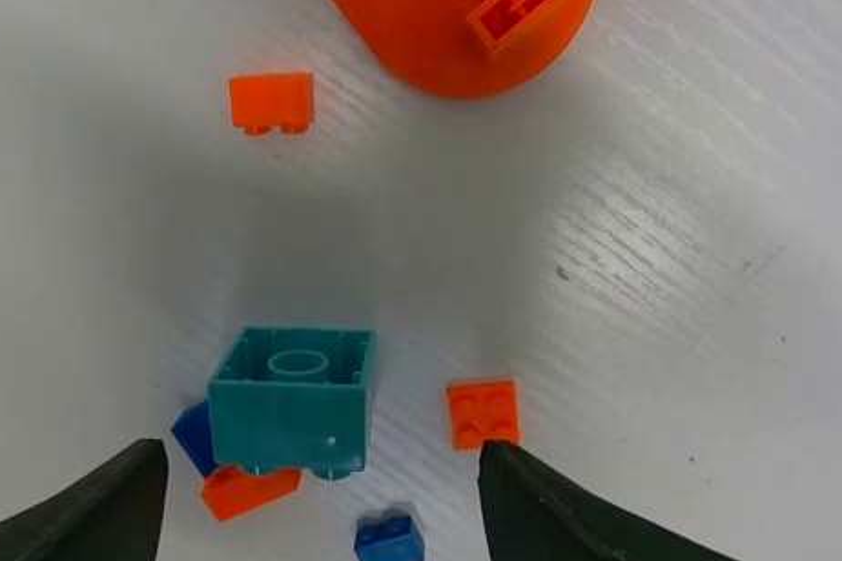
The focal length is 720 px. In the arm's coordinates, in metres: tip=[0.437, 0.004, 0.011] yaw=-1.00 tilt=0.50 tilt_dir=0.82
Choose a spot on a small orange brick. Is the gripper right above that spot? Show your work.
Small orange brick: at (485, 407)
Spot straight below the gripper: (320, 457)
Gap right in the image: about 0.035 m
Gap up in the image: about 0.001 m
Image right, in the arm's axes = (cos(yaw), sin(yaw)) = (cos(-1.00), sin(-1.00)) = (0.540, -0.841)
Image up, in the arm's axes = (-sin(yaw), cos(yaw)) = (0.841, 0.540)
Move = gap right * image right + gap up * image up = 0.035 * (0.540, -0.841) + 0.001 * (0.841, 0.540) = (0.020, -0.029) m
Target = tip + move = (0.437, 0.004) + (0.020, -0.029) = (0.457, -0.025) m
Length of the move = sqrt(0.020^2 + (-0.029)^2) = 0.035 m
Lined up (within 0.02 m)? 0.035 >= 0.02, so no
